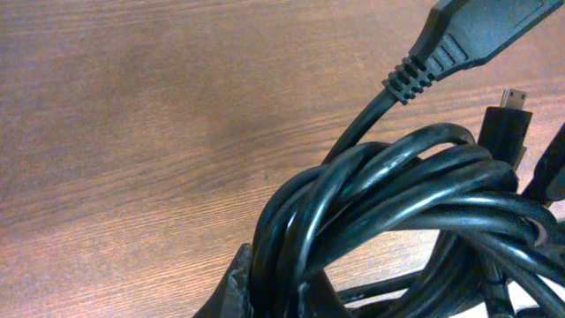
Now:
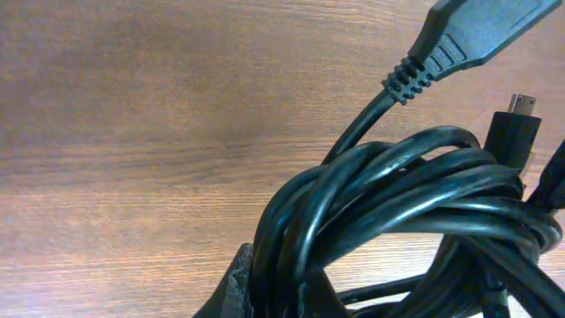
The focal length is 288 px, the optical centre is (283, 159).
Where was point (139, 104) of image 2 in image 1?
[122, 129]
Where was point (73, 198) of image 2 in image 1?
[79, 232]
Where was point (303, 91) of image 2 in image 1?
[279, 78]
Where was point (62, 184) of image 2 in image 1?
[65, 221]
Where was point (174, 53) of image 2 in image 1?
[144, 71]
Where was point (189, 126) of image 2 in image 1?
[174, 139]
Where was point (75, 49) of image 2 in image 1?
[50, 90]
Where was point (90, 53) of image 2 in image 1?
[65, 91]
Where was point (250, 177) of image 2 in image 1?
[244, 176]
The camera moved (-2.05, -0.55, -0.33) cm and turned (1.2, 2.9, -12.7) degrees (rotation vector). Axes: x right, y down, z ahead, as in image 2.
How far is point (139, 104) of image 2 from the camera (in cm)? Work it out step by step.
In image 1: (122, 129)
Lens distortion: small
Without the rotation = (122, 129) rotated by (-1.2, -2.9, 12.7) degrees = (113, 97)
Disparity in x = 113 − 139 = -26 px
Pixels from centre = 113 − 283 = -170 px
Depth = (focal length × move right − pixels from centre × move ahead) ÷ disparity = (288 × (-2.05) − (-170) × (-0.33)) ÷ (-26) = (-590.4 − 56.1) ÷ (-26) = -646.5 ÷ (-26) = 24.9 cm
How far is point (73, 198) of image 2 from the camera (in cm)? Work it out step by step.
In image 1: (79, 232)
Lens distortion: small
Without the rotation = (79, 232) rotated by (-1.2, -2.9, 12.7) degrees = (43, 191)
Disparity in x = 43 − 73 = -30 px
Pixels from centre = 43 − 283 = -240 px
Depth = (focal length × move right − pixels from centre × move ahead) ÷ disparity = (288 × (-2.05) − (-240) × (-0.33)) ÷ (-30) = (-590.4 − 79.2) ÷ (-30) = -669.6 ÷ (-30) = 22.3 cm
